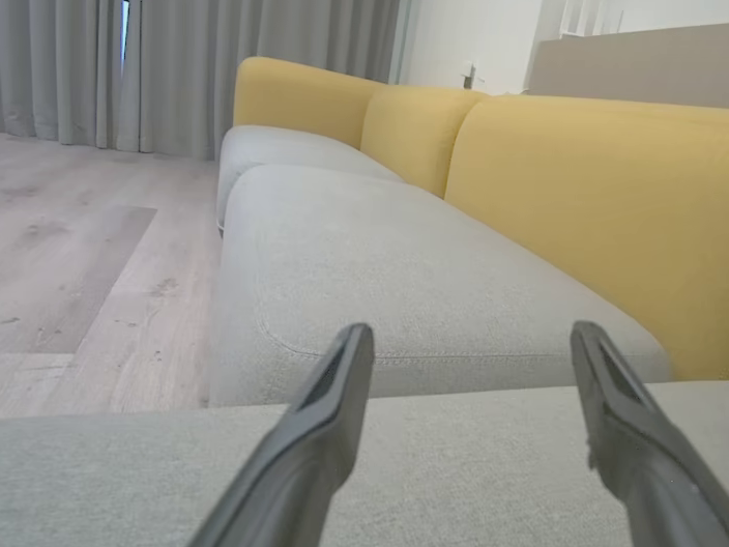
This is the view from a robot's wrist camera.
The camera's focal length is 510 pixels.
I'd like the distance from the camera to the surface at column 127, row 371. Reply in plain English.
=> Seen from the camera, the surface at column 127, row 371 lies at a depth of 1.04 m.
Is the gap between the camera and the surface at column 467, row 172 smaller than 1.9 m?
=> Yes
What is the depth value of the surface at column 270, row 82? Reply in plain English.
=> From where the picture was taken, the surface at column 270, row 82 is about 2.59 m away.
If you measured from the camera, how much farther would the surface at column 57, row 149 be than the surface at column 138, row 380? Reply in plain English.
=> The front-to-back separation from the surface at column 138, row 380 back to the surface at column 57, row 149 is 1.95 m.
The surface at column 655, row 220 — depth? Reply in plain English.
=> The surface at column 655, row 220 sits 0.74 m from the camera.
Can you tell how far the surface at column 415, row 114 is from the camera? Reply in plain English.
=> In camera coordinates, the surface at column 415, row 114 has a depth of 1.87 m.
